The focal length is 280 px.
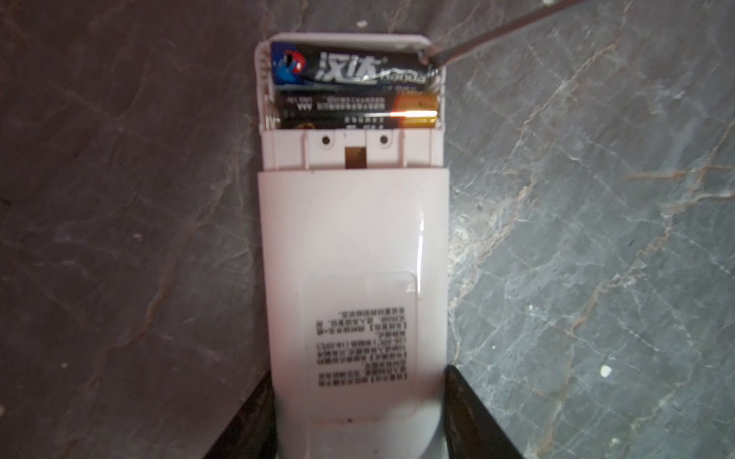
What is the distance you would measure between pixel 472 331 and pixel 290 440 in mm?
68

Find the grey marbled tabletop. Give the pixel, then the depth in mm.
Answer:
(612, 235), 106 mm

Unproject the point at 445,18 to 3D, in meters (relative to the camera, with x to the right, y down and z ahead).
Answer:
(0.024, -0.061, 0.087)

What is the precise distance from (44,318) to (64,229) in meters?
0.027

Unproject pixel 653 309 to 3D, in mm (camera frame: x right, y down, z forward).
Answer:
(111, 29, 113)

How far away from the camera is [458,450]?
0.080 metres

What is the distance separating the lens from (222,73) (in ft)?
0.265

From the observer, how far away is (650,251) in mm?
109

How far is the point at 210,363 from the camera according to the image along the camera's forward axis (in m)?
0.091

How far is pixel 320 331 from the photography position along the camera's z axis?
7.7 cm

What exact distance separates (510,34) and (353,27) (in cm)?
5.0

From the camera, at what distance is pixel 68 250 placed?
0.263ft

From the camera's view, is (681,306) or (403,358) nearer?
(403,358)

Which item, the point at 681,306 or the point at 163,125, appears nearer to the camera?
the point at 163,125

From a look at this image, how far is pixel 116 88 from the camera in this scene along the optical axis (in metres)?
0.078

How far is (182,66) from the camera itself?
79mm

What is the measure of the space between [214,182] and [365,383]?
71 millimetres

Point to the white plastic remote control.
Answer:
(352, 235)
